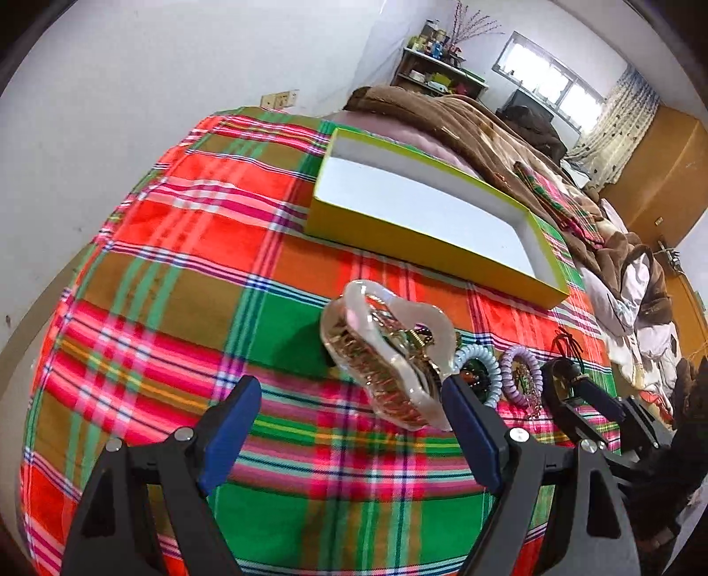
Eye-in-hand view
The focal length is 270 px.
estimated depth of the spot at (244, 399) (mm)	95
estimated depth of the spot at (534, 192) (mm)	609
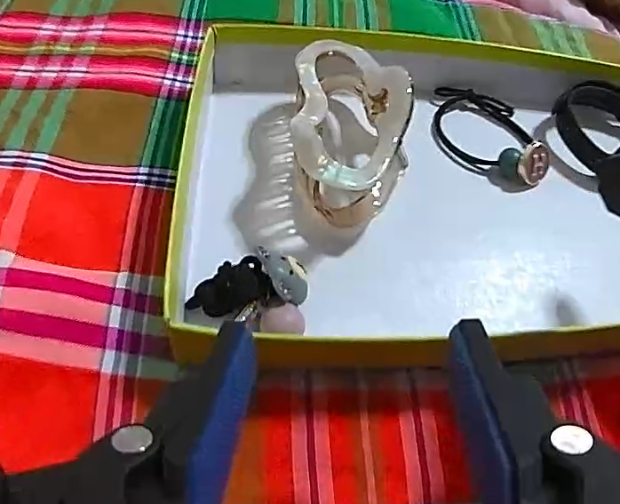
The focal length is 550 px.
estimated depth of the spot at (314, 18) (mm)	292
estimated depth of the spot at (533, 307) (mm)	206
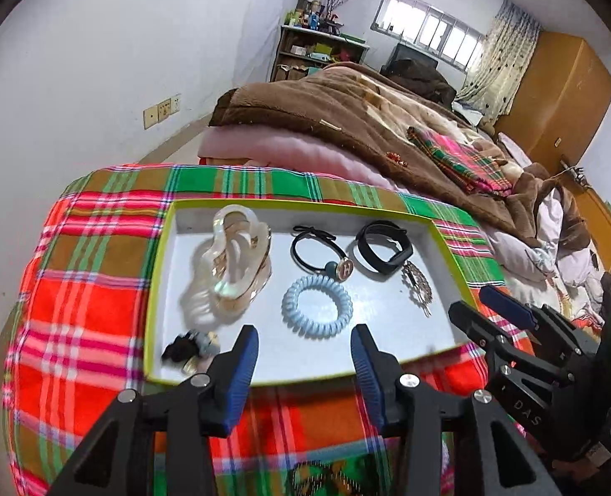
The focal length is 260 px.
estimated depth of the spot at (263, 218) (mm)	237
estimated depth of the spot at (516, 271) (mm)	502
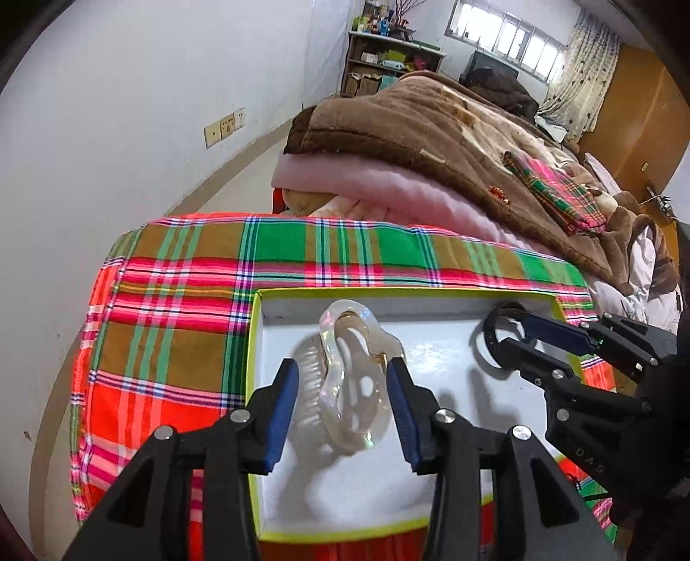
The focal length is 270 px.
estimated depth of the spot at (226, 438) (mm)	65
estimated depth of the spot at (530, 242) (mm)	365
